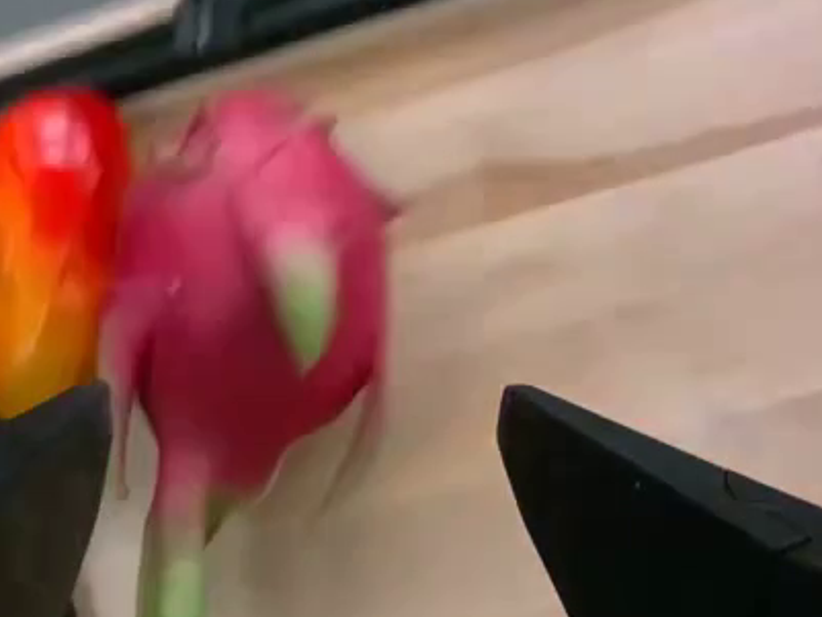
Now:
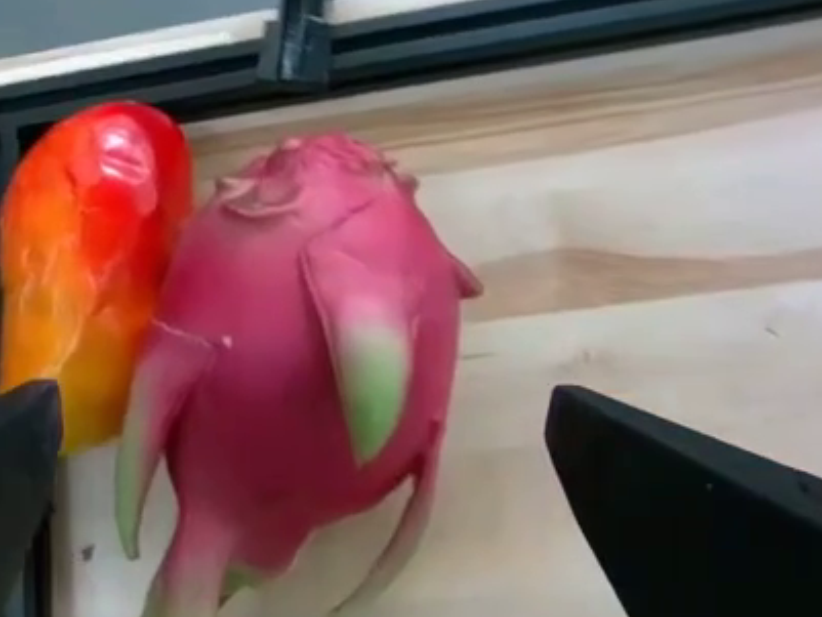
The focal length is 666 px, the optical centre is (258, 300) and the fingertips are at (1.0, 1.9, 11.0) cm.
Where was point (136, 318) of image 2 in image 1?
[94, 285]
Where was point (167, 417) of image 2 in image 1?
[133, 367]
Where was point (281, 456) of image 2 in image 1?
[237, 383]
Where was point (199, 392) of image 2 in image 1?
[158, 340]
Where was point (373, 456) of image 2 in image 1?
[313, 364]
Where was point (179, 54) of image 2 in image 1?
[100, 38]
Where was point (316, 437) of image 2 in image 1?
[264, 360]
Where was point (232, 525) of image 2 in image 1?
[207, 455]
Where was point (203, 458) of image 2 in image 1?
[171, 398]
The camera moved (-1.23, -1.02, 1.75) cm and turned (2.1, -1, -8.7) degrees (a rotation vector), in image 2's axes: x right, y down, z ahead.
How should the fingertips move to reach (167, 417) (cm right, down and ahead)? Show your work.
In image 1: (133, 367)
Lens distortion: small
With the camera's turn undone = (133, 367) rotated by (-2.1, 1, 8.7) degrees = (134, 373)
Parallax in y = 373 - 417 = -44 px
Pixels from centre = 373 - 300 = 73 px
Depth = (focal length * move down - pixels from centre * move ahead) / parallax = (666 * (-1.02) - 73 * 1.75) / (-44) = (-679.32 - 127.75) / (-44) = -807.07 / (-44) = 18.3 cm
Right of the camera = (x - centre x) * depth / focal length = (167 - 258) * 18.3 / 666 = -2.5 cm
Down from the camera = (y - centre y) * depth / focal length = (417 - 300) * 18.3 / 666 = 3.2 cm
From the fingertips = (right, down, depth) - fingertips = (-2.5, 3.2, 18.3) - (1.0, 1.9, 11.0) = (-3.5, 1.3, 7.3) cm
Is that point where the fingertips would close? no
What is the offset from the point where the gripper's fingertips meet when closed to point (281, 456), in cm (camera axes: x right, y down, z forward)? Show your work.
In image 1: (237, 383)
Lens distortion: small
With the camera's turn undone = (237, 383) rotated by (-2.1, 1, 8.7) degrees = (234, 404)
Parallax in y = 404 - 456 = -52 px
Pixels from centre = 404 - 300 = 104 px
Depth = (focal length * move down - pixels from centre * move ahead) / parallax = (666 * (-1.02) - 104 * 1.75) / (-52) = (-679.32 - 182) / (-52) = -861.32 / (-52) = 16.6 cm
Right of the camera = (x - centre x) * depth / focal length = (281 - 258) * 16.6 / 666 = 0.6 cm
Down from the camera = (y - centre y) * depth / focal length = (456 - 300) * 16.6 / 666 = 3.9 cm
From the fingertips = (right, down, depth) - fingertips = (0.6, 3.9, 16.6) - (1.0, 1.9, 11.0) = (-0.4, 2.0, 5.6) cm
Is that point where the fingertips would close? no
